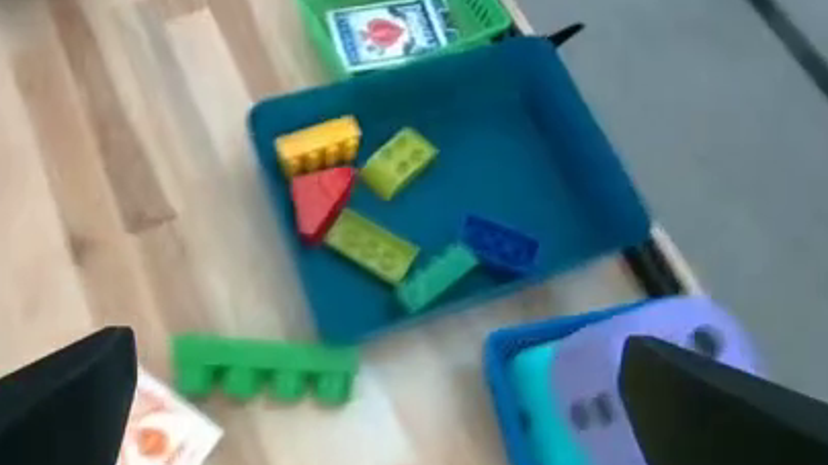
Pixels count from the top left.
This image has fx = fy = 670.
Question: If a horizontal line swept down the image from its top edge, which would it touch first, the card located at [160, 443] or the green brick located at [263, 369]?
1: the green brick
2: the card
Answer: 1

Question: If the goal is to get the card located at [160, 443] nearer the photo's vertical midline, should I tap its left or right side?
1: left
2: right
Answer: 1

